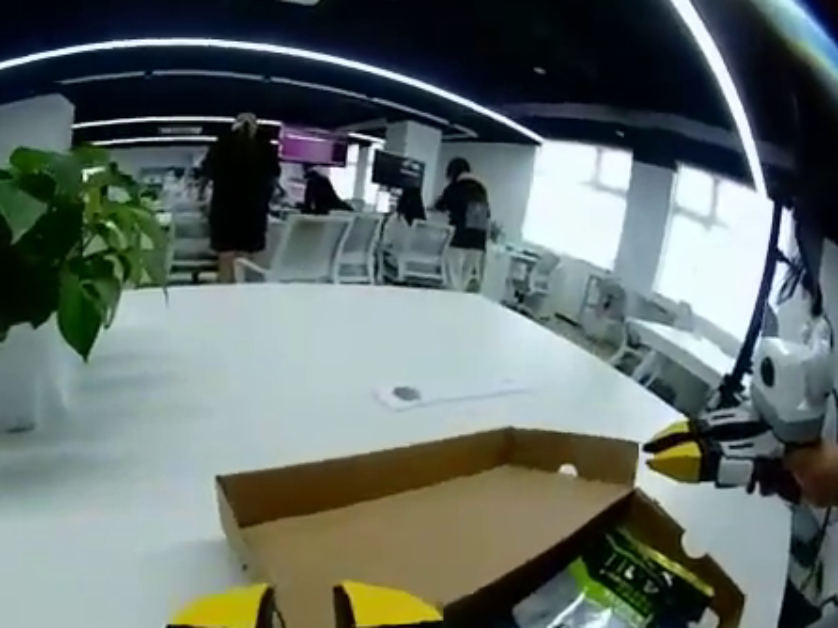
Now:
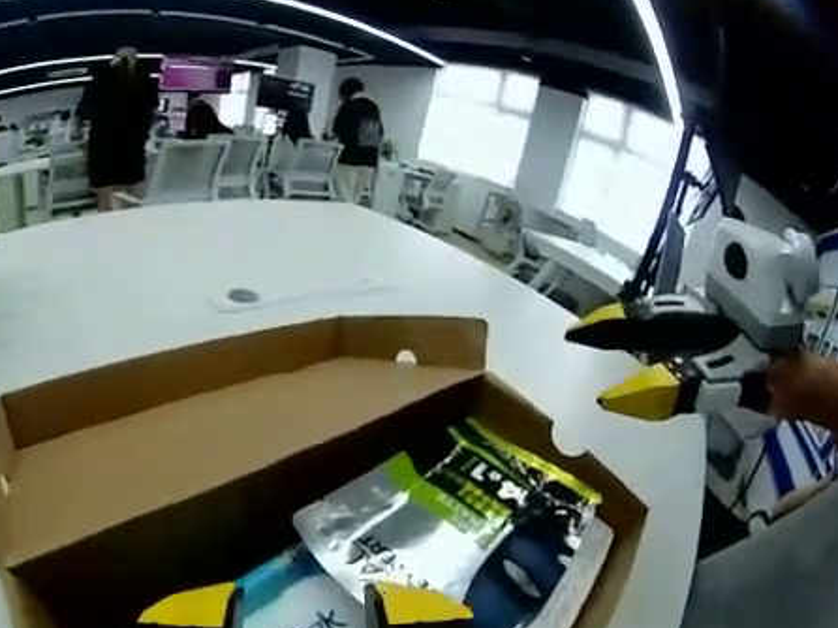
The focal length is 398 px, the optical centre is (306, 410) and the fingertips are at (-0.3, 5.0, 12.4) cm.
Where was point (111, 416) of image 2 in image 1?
[324, 507]
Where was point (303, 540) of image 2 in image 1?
[518, 627]
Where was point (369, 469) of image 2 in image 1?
[559, 571]
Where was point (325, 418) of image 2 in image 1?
[528, 530]
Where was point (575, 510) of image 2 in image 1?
[695, 600]
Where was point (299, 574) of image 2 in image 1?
out of view
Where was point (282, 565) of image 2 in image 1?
out of view
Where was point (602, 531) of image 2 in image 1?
[711, 617]
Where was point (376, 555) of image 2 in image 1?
out of view
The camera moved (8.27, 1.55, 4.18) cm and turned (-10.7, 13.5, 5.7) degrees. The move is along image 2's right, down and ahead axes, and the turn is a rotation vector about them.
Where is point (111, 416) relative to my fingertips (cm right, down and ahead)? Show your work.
Match in image 1: (324, 507)
Lens distortion: too large to triangulate
Estimated depth: about 25.8 cm
Right of the camera: about -13.8 cm
Down from the camera: about 0.4 cm
From the fingertips = (right, down, depth) - fingertips = (-13.8, 0.4, 25.8) - (-0.3, 5.0, 12.4) = (-13.5, -4.6, 13.4) cm
If I closed now, would that point be between the fingertips? no
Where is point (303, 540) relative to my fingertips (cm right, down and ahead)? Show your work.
Match in image 1: (518, 627)
Lens distortion: too large to triangulate
Estimated depth: about 18.1 cm
Right of the camera: about -0.2 cm
Down from the camera: about 6.1 cm
From the fingertips = (right, down, depth) - fingertips = (-0.2, 6.1, 18.1) - (-0.3, 5.0, 12.4) = (0.1, 1.1, 5.7) cm
If I closed now, would that point be between the fingertips? no
